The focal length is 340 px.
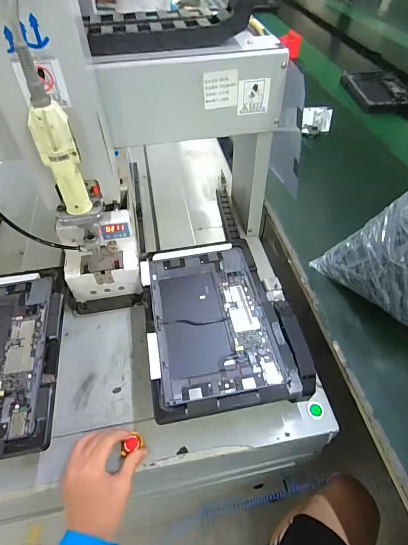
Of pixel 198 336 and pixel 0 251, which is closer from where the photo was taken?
pixel 198 336

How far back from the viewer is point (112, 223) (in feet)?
1.819

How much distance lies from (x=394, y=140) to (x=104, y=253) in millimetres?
797

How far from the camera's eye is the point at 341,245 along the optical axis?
593 millimetres

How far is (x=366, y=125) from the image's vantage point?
3.096 ft

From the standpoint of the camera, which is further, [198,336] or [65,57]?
[198,336]

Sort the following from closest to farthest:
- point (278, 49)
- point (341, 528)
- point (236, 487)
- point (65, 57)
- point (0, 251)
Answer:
point (65, 57) → point (278, 49) → point (341, 528) → point (0, 251) → point (236, 487)

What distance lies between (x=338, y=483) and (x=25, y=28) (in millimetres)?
768

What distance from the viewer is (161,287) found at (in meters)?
0.555

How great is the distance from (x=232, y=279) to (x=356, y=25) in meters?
1.894

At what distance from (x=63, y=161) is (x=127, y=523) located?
941 millimetres

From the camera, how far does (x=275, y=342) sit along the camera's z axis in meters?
0.485

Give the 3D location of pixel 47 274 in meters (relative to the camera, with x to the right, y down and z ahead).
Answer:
(-0.264, 0.004, 0.570)

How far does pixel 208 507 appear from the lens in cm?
95.2

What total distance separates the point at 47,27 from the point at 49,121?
8.9 cm

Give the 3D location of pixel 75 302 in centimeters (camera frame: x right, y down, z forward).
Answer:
(-22.8, 5.4, 60.3)

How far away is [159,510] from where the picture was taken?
0.938 metres

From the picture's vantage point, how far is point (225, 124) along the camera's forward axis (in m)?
0.525

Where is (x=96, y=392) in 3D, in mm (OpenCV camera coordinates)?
(-167, 186, 525)

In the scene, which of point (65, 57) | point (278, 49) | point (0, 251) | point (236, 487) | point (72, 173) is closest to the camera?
point (65, 57)

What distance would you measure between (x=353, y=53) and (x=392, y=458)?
194.0cm

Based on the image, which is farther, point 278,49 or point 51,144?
point 278,49

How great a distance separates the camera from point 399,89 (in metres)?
1.007
